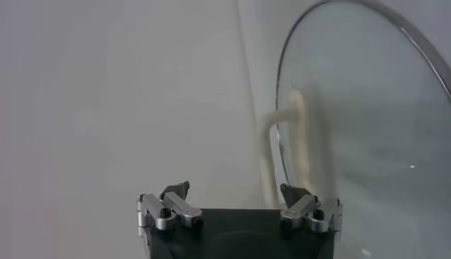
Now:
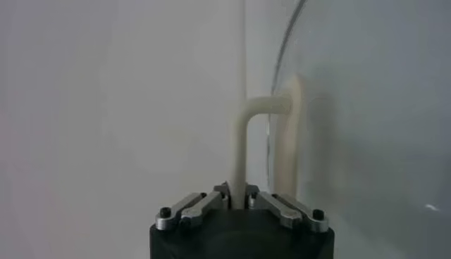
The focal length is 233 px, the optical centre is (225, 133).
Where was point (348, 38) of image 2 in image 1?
[320, 78]
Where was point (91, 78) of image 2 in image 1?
[118, 126]
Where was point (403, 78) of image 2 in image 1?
[357, 106]
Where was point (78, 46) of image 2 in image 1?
[106, 101]
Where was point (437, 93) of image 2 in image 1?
[376, 116]
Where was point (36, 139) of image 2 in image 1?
[76, 185]
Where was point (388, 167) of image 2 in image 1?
[362, 167]
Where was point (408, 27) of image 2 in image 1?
[352, 73]
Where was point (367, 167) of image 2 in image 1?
[350, 170]
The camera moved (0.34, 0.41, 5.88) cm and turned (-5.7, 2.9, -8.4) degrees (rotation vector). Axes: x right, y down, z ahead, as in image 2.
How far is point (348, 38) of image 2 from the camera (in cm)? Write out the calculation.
Match in image 1: (320, 78)
Lens distortion: small
With the camera's turn undone = (320, 78) rotated by (5.7, -2.9, 8.4) degrees = (317, 68)
Parallax in x = 317 − 348 = -31 px
Pixels from centre = 317 − 225 = 92 px
Depth = (focal length × move right − pixels from centre × move ahead) ÷ parallax = (233 × 0.34 − 92 × 5.88) ÷ (-31) = (79.22 − 540.96) ÷ (-31) = -461.74 ÷ (-31) = 14.9 cm
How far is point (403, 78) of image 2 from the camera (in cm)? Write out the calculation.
Match in image 1: (357, 106)
Lens distortion: small
With the camera's turn undone = (357, 106) rotated by (5.7, -2.9, 8.4) degrees = (348, 102)
Parallax in x = 348 − 403 = -55 px
Pixels from centre = 348 − 225 = 123 px
Depth = (focal length × move right − pixels from centre × move ahead) ÷ parallax = (233 × 0.34 − 123 × 5.88) ÷ (-55) = (79.22 − 723.24) ÷ (-55) = -644.02 ÷ (-55) = 11.7 cm
